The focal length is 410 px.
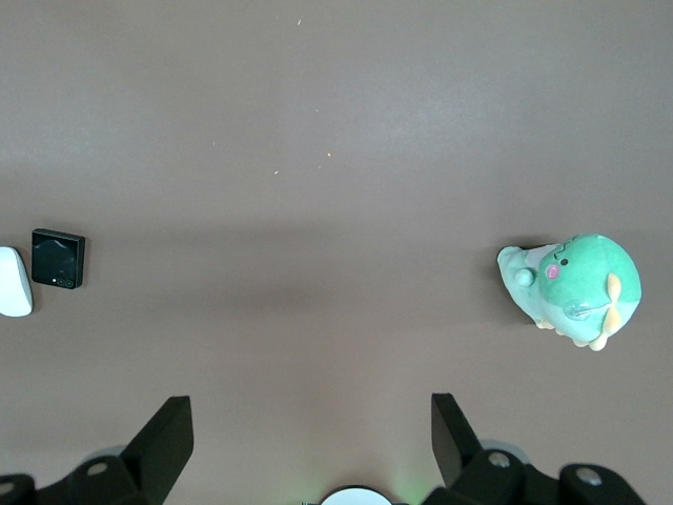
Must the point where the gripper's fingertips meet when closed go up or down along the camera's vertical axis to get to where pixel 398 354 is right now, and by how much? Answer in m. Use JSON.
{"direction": "down", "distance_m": 0.098}

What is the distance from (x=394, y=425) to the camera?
26.48 inches

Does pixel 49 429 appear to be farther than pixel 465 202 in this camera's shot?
Yes

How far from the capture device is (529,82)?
0.552 meters

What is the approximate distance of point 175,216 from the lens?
609 mm

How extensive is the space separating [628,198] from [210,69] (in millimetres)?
621

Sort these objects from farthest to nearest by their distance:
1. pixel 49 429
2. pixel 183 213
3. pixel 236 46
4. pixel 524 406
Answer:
1. pixel 49 429
2. pixel 524 406
3. pixel 183 213
4. pixel 236 46

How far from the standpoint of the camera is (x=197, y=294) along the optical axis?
2.083 ft

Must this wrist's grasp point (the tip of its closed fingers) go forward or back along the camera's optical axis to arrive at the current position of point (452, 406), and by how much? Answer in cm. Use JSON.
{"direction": "back", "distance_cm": 3.0}

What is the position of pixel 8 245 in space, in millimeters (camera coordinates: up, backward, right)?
(13, -628, -514)

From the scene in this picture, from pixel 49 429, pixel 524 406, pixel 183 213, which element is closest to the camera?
pixel 183 213

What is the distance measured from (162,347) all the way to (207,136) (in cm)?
34.4

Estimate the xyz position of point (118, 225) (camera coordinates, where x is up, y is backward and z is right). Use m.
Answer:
(0.043, -0.615, -0.336)

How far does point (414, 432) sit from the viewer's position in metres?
0.675

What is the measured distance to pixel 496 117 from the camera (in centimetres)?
56.4

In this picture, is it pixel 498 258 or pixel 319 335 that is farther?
pixel 319 335

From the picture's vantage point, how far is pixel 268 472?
70.2 cm

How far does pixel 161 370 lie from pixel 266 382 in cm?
17.5

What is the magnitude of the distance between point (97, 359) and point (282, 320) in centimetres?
31.9

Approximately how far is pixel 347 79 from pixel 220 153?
208 millimetres

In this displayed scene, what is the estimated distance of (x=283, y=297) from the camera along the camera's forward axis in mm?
631

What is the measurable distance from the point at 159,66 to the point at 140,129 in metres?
0.092

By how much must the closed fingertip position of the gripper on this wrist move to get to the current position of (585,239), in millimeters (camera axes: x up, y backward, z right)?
(77, -293, 289)

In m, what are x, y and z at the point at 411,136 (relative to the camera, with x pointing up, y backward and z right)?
(0.166, -0.574, 0.102)

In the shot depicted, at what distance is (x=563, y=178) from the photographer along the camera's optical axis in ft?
1.896

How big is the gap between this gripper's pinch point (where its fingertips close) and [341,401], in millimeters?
535
